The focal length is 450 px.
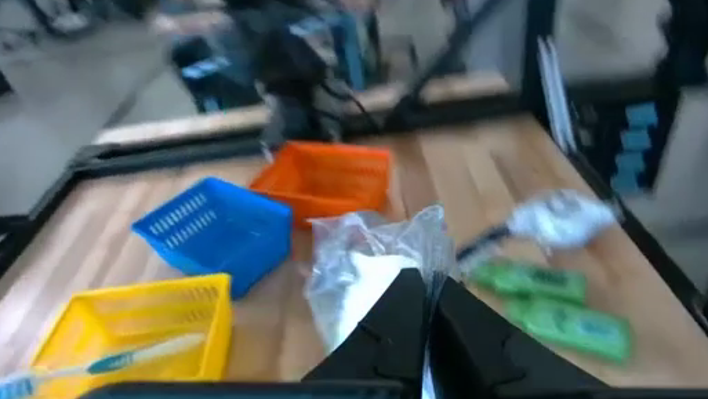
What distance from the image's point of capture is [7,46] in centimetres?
465.9

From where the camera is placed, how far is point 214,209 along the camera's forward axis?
1.894ft

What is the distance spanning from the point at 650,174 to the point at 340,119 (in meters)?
0.553

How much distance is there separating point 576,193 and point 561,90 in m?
0.215

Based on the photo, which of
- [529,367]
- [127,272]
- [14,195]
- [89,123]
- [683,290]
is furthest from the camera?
[89,123]

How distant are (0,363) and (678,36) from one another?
964 millimetres

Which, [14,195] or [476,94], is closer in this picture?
[476,94]

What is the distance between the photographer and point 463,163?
24.66 inches

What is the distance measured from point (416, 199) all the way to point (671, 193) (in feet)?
5.964

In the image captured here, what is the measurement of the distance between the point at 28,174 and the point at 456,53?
3.135 metres

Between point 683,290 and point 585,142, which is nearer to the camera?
point 683,290

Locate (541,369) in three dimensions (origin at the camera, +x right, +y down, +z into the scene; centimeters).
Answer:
(2.6, 2.3, 5.9)

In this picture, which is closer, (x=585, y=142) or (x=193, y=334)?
(x=193, y=334)

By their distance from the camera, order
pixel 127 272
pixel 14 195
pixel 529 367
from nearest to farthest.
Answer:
pixel 529 367 < pixel 127 272 < pixel 14 195

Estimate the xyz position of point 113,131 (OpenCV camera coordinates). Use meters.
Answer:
(-0.446, -0.125, 0.865)

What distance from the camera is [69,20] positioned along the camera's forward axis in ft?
16.007

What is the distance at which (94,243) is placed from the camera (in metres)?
0.601

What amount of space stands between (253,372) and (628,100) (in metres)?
0.683

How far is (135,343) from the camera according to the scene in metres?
0.441

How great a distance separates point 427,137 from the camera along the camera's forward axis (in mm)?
702

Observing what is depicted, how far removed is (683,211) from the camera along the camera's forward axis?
175.1cm

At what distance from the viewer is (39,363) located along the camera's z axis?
367mm

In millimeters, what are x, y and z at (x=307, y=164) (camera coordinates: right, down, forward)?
(-62, -45, 608)
